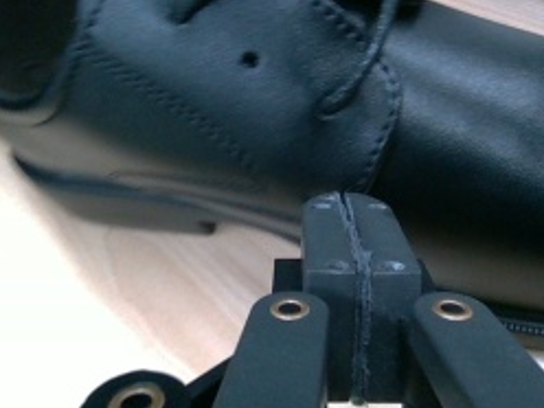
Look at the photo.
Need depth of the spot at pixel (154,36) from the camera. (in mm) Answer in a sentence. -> The estimated depth of the spot at pixel (154,36) from the camera is 113 mm.
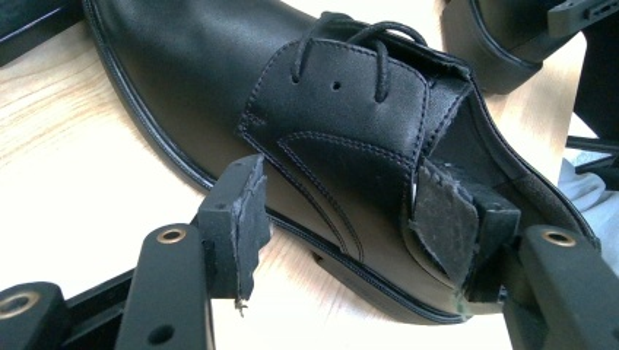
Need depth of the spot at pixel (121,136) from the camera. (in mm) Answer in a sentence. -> The estimated depth of the spot at pixel (121,136) from the camera is 169 mm.
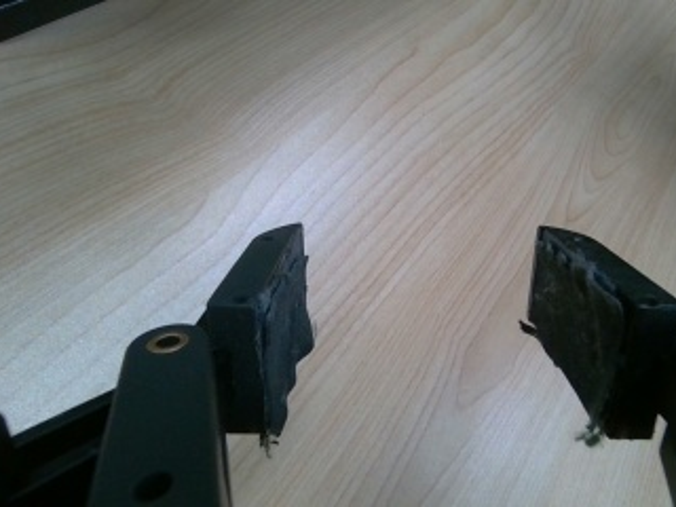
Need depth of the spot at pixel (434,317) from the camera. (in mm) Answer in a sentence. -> The estimated depth of the spot at pixel (434,317) from the camera is 194 mm.
